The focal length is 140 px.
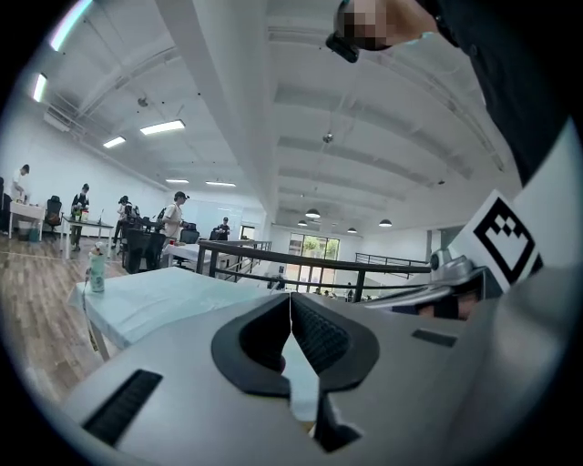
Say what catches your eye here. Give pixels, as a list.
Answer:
- cup [97,271]

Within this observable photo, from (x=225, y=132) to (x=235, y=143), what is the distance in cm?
19.3

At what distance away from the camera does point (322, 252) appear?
20.426 feet

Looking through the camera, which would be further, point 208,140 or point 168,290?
point 208,140

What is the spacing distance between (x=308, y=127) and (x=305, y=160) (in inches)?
50.69

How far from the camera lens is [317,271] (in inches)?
316.11

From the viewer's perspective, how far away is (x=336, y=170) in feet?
13.592

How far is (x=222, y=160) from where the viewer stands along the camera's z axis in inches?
166.42

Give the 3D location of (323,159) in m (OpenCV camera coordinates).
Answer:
(1.003, -2.030, 3.675)

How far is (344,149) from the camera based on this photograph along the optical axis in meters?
3.107

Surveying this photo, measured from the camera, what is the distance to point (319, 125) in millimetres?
2469

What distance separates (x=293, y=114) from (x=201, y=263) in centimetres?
301.1

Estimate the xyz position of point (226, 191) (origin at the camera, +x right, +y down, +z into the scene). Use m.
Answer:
(-2.537, -1.534, 5.166)

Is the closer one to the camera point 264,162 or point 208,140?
point 264,162

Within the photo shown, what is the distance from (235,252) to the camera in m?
1.166

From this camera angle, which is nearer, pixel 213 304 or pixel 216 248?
pixel 213 304

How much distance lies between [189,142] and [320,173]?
4289 mm

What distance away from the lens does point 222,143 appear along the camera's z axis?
129.54 inches
